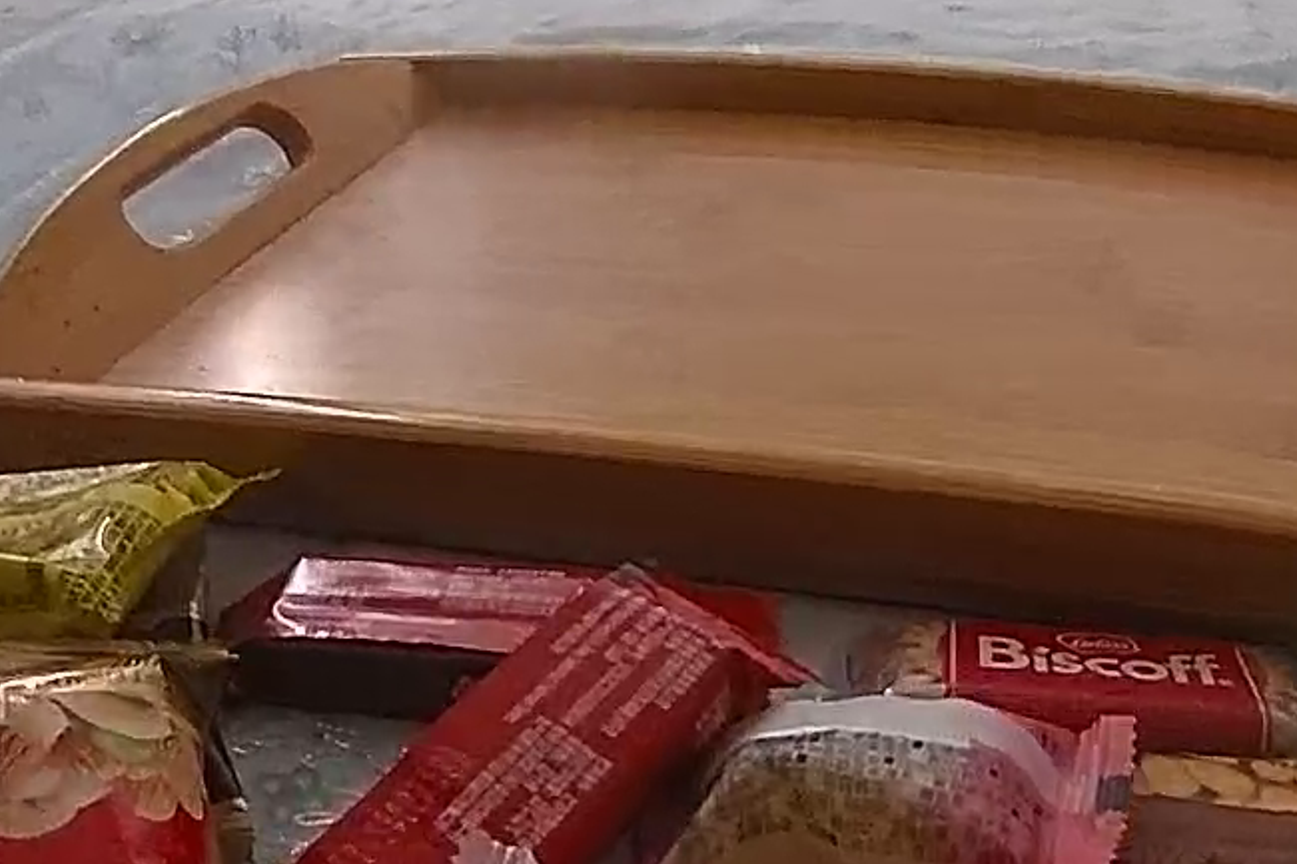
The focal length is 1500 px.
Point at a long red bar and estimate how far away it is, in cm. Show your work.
Location: (561, 763)
Endpoints: (453, 703), (594, 861)
Span in the image = √((594 - 453)² + (861 - 703)²) = 212 px
True span ≈ 2.8 cm
Distance = focal length · true span / span in the image = 1500 · 2.8 / 212 = 19.8 cm
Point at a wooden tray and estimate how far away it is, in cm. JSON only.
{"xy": [821, 304], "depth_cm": 33.2}
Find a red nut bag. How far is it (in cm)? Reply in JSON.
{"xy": [22, 863], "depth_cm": 15.6}
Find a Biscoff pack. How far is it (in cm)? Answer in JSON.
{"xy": [1090, 673], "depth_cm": 21.6}
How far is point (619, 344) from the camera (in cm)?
31.8
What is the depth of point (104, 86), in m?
0.475
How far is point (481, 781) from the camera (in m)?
0.186
